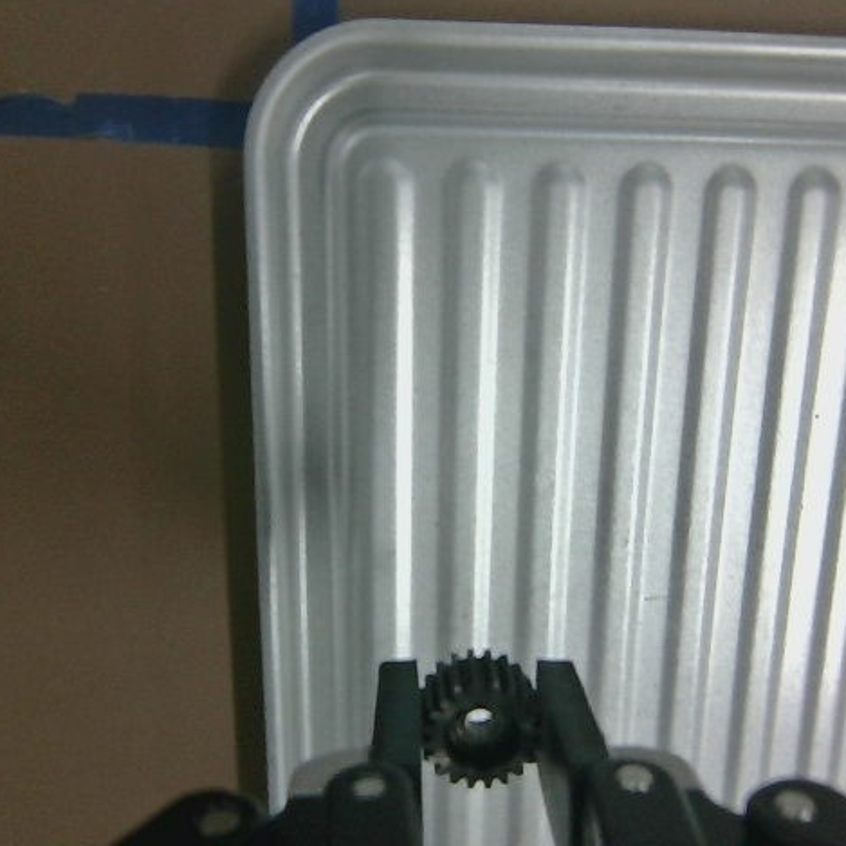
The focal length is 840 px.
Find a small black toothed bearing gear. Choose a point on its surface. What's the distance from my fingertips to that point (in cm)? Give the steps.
Where the fingertips would meet: at (476, 715), depth ≈ 16.0 cm
Small black toothed bearing gear: at (480, 709), depth ≈ 14.3 cm
Ahead = object depth − fingertip depth = 14.3 − 16.0 = -1.7 cm
Right of the fingertips ≈ -0.1 cm
Down from the fingertips ≈ -0.7 cm
Distance = √(ahead² + right² + down²) = √((-1.7)² + (-0.1)² + (-0.7)²) = 1.8 cm
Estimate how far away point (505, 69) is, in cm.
18.2
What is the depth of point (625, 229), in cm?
19.5
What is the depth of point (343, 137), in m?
0.18
